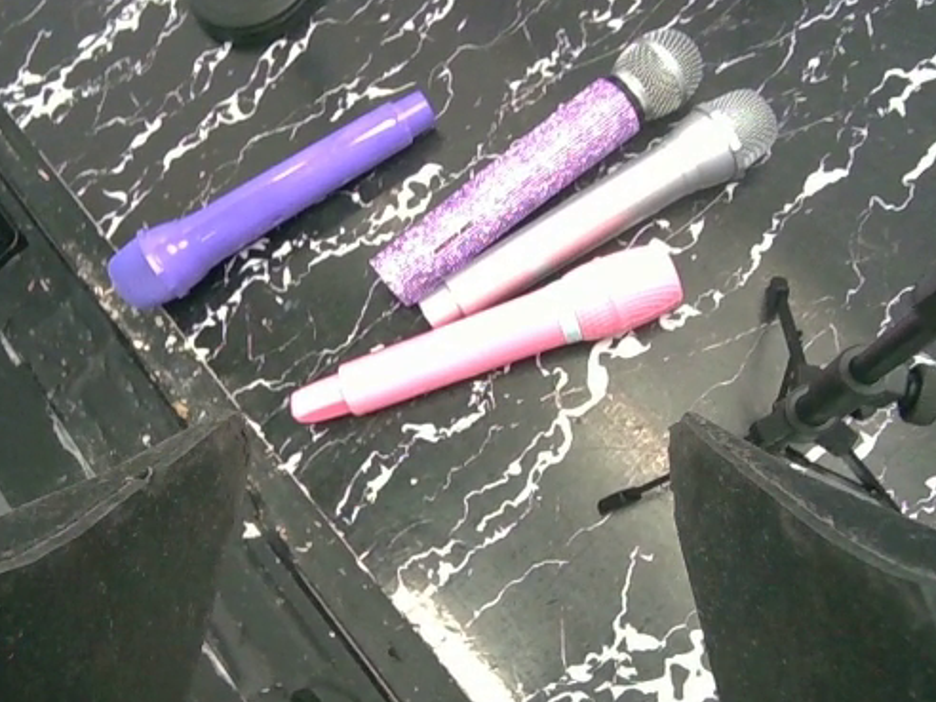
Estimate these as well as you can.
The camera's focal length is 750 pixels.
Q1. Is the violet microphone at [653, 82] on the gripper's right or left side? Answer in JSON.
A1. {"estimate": "right"}

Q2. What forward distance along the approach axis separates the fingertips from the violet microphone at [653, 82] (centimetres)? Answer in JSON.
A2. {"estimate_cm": 32.0}

